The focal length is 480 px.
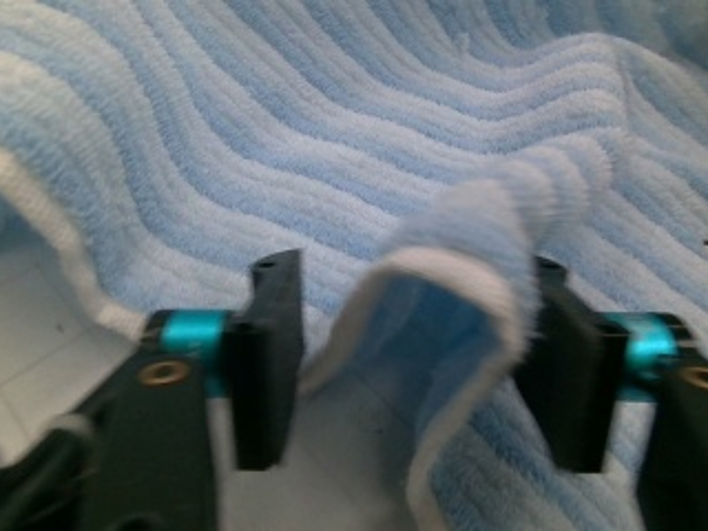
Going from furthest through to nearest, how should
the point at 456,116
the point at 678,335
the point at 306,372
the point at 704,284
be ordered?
the point at 456,116
the point at 704,284
the point at 306,372
the point at 678,335

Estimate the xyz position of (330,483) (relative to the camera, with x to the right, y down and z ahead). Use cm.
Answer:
(-0.5, 4.6, 10.0)

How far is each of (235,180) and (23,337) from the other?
0.204ft

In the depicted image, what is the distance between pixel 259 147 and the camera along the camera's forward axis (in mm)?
141

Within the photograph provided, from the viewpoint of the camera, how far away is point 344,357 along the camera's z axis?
98 millimetres

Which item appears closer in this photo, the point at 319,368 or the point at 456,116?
the point at 319,368

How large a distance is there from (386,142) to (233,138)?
0.048 meters

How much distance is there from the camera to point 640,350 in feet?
0.237

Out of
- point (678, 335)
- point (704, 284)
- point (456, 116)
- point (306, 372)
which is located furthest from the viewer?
point (456, 116)

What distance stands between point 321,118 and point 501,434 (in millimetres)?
113

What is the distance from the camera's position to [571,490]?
88 millimetres

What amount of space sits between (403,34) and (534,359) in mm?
150

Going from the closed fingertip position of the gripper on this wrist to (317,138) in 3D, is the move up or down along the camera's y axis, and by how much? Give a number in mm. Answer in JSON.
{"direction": "up", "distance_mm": 47}

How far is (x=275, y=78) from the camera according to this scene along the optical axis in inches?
6.32

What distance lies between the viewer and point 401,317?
0.327 feet

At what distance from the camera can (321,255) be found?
113 mm

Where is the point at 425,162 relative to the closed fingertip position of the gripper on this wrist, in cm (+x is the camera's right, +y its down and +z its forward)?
(1.2, -3.9, 3.4)

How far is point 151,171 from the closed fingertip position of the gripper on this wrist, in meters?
0.066

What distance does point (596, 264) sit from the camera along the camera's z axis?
0.136m

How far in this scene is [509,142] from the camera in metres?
0.160

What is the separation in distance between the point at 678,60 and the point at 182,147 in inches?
7.52

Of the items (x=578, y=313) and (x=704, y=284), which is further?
(x=704, y=284)

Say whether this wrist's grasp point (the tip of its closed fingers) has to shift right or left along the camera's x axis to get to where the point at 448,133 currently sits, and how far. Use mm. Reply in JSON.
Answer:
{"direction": "right", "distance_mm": 22}

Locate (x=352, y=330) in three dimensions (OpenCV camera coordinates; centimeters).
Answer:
(0.0, 1.3, 9.3)

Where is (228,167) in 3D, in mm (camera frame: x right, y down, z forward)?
(-34, -27, 132)

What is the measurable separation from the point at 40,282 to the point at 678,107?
22.4 cm

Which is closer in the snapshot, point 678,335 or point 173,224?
point 678,335
